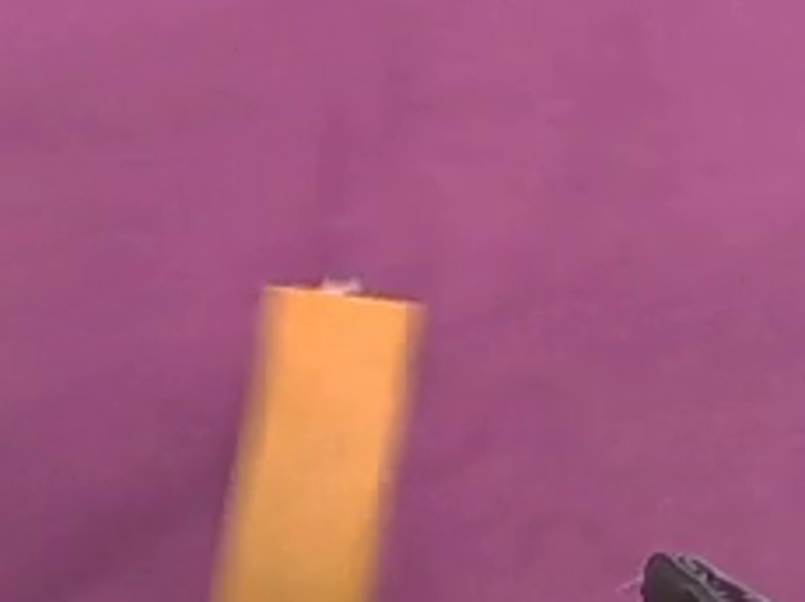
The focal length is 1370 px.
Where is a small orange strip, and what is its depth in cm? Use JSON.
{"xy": [327, 414], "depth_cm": 22.5}
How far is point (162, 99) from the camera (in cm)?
22.5
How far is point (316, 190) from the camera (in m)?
0.230
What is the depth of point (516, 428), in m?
0.234
